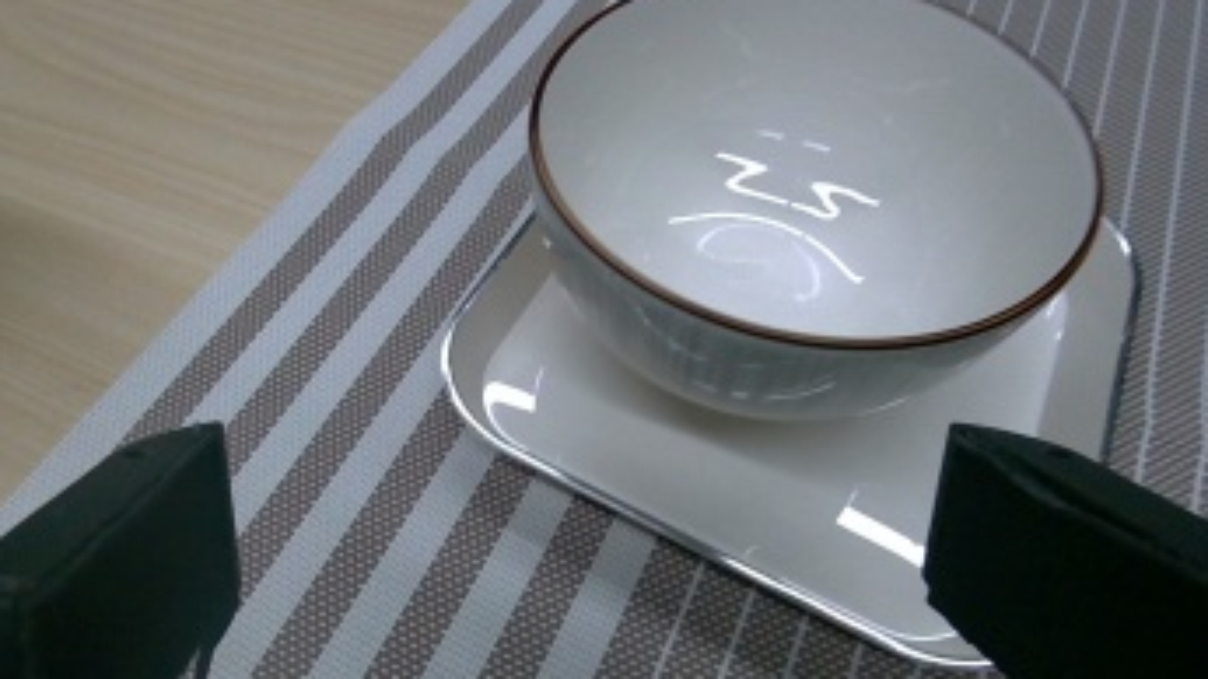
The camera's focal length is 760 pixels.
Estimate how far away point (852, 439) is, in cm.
19.6
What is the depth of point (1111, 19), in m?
0.290
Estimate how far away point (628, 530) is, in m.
0.186
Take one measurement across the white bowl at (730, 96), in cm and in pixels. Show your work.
Actual span ≈ 11.0 cm
Opposite edges: (537, 199), (1097, 199)
Span in pixels = 1097 − 537 = 560 px
